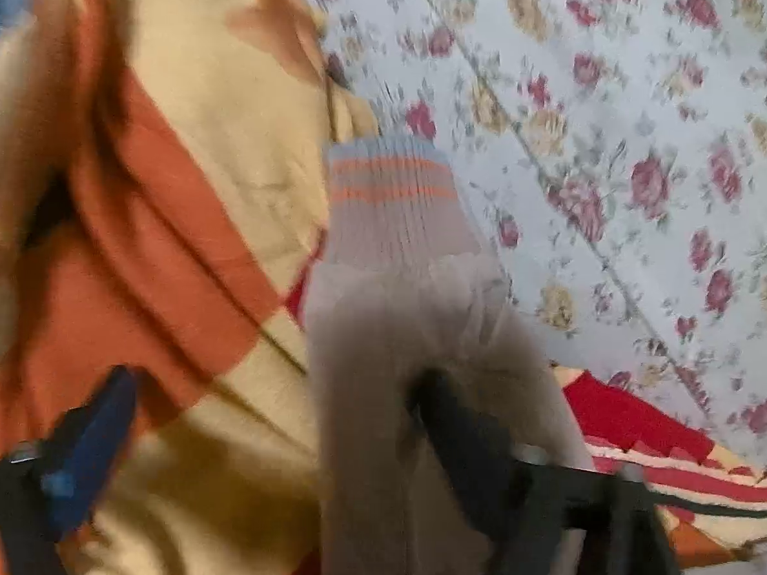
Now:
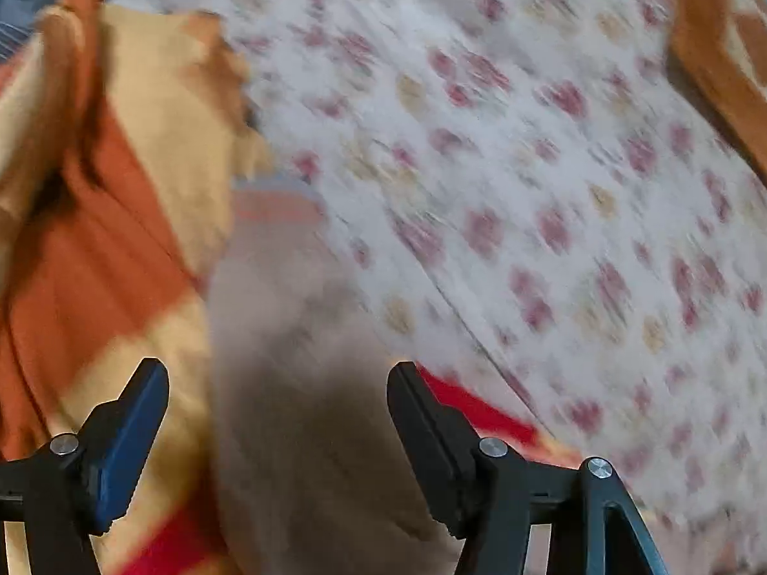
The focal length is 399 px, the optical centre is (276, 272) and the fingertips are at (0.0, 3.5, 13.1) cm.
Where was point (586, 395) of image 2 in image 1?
[764, 391]
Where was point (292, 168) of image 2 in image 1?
[401, 126]
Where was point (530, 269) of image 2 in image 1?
[708, 232]
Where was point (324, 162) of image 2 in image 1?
[440, 114]
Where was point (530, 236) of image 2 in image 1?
[703, 186]
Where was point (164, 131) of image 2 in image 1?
[215, 99]
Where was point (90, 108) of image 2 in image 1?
[105, 86]
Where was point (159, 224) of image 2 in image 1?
[221, 226]
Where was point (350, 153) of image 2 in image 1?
[471, 97]
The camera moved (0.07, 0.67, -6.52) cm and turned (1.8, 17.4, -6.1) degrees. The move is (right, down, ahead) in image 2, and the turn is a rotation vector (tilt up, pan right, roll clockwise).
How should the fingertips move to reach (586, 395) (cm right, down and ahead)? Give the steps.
Same point in image 1: (764, 391)
Lens distortion: too large to triangulate
Depth by eye: about 21.3 cm
Right of the camera: about 22.4 cm
Down from the camera: about 8.8 cm
From the fingertips = (right, down, depth) - fingertips = (22.4, 8.8, 21.3) - (0.0, 3.5, 13.1) = (22.4, 5.3, 8.2) cm
If I closed now, would that point be between the fingertips? no
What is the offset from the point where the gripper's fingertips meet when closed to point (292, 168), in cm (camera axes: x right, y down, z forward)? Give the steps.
Same point in image 1: (401, 126)
Lens distortion: too large to triangulate
Depth by eye: about 28.4 cm
Right of the camera: about 1.2 cm
Down from the camera: about -7.7 cm
From the fingertips = (right, down, depth) - fingertips = (1.2, -7.7, 28.4) - (0.0, 3.5, 13.1) = (1.2, -11.2, 15.3) cm
If I closed now, would that point be between the fingertips? no
